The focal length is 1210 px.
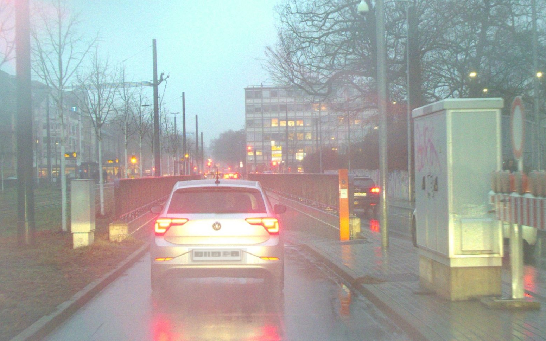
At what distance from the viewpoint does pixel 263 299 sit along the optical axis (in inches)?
568

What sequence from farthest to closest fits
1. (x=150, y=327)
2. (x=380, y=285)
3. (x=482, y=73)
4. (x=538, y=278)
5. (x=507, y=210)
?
(x=380, y=285)
(x=150, y=327)
(x=482, y=73)
(x=507, y=210)
(x=538, y=278)

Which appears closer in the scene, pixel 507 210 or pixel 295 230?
pixel 507 210

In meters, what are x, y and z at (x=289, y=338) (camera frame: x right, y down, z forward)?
(0.19, 1.97, 14.26)

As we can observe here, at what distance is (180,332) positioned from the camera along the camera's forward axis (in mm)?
14220

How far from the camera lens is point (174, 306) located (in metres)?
14.0

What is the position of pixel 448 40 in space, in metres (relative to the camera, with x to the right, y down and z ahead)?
(1.87, -1.37, 12.85)

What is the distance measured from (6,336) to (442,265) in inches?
208

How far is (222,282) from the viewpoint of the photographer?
1427 centimetres

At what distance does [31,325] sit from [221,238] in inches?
152

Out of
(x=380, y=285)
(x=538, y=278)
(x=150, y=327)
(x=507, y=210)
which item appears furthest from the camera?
(x=380, y=285)

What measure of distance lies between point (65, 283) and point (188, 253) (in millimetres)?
2204

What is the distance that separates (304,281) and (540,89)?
4.70 m

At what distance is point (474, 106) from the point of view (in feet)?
41.8

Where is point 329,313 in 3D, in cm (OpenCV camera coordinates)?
(66, 169, 1426)

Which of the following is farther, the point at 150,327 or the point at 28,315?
the point at 150,327

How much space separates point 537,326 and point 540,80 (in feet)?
6.89

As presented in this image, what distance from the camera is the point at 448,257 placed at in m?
12.9

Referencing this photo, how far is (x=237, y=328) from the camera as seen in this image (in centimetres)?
1427

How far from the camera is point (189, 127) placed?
14.4 metres

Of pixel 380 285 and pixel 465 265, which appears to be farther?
pixel 380 285

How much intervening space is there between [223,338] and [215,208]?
154cm

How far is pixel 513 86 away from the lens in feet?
36.3
